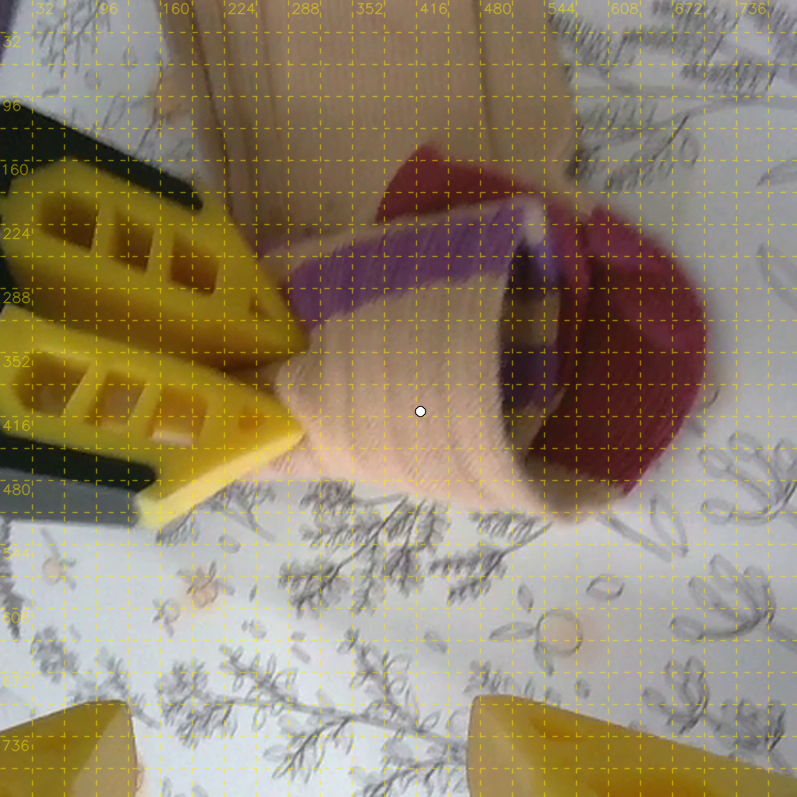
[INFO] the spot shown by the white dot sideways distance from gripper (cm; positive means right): 2.0
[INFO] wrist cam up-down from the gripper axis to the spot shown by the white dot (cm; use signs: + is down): -2.6
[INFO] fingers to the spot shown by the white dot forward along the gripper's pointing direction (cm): 4.3
